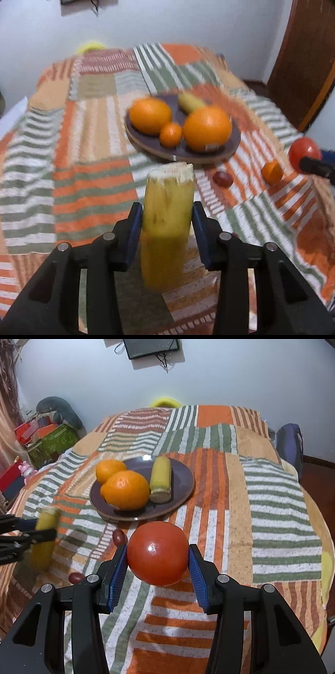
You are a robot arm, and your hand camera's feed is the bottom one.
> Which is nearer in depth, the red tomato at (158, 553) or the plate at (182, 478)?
That's the red tomato.
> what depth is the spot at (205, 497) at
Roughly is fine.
It's roughly 0.24 m from the lens.
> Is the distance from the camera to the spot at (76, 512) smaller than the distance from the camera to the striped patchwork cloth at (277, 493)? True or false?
False
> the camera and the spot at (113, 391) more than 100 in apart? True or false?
False
